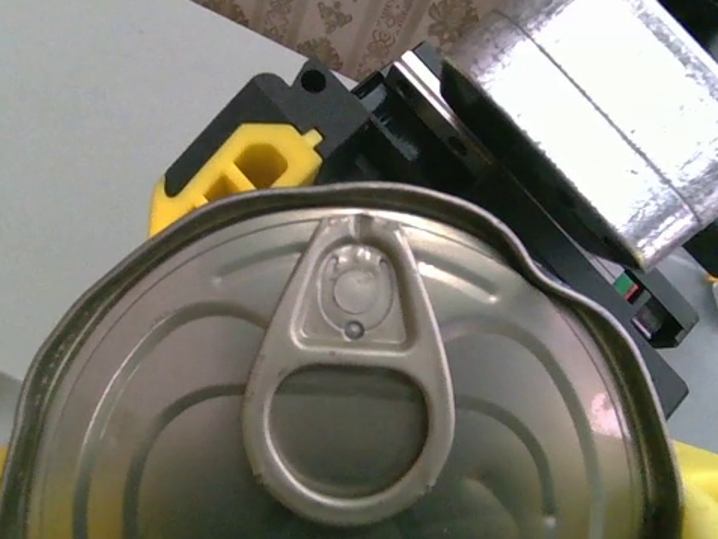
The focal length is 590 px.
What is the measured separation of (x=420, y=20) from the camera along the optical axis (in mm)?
716

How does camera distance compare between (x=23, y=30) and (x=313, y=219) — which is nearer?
(x=313, y=219)

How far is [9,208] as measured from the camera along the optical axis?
21.6 cm

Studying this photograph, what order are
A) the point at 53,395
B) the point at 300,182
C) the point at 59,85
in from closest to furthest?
1. the point at 53,395
2. the point at 300,182
3. the point at 59,85

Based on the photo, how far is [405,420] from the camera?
72 mm

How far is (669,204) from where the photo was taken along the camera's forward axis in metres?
0.079

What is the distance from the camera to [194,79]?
0.276m

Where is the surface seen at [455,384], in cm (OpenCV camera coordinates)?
(1.2, 1.4, 7.5)

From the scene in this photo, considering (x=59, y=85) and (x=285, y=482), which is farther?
(x=59, y=85)

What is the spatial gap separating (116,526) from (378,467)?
31 millimetres

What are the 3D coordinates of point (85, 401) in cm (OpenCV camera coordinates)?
(-3.3, 1.6, 6.9)

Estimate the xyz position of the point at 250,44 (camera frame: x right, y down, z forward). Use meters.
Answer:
(-0.057, -0.118, 0.300)

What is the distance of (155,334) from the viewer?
0.236 ft

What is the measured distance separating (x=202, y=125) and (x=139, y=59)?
0.048 metres

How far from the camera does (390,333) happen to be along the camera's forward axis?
0.241ft

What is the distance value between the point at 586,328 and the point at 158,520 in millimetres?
58

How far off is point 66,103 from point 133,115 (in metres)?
0.028

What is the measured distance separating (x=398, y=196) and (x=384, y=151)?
77 mm

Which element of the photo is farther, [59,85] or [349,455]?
[59,85]

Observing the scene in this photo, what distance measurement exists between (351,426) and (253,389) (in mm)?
13

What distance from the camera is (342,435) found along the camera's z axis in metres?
0.072

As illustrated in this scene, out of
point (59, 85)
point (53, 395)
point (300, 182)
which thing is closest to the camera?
point (53, 395)

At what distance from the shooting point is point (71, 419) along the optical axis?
6.8cm
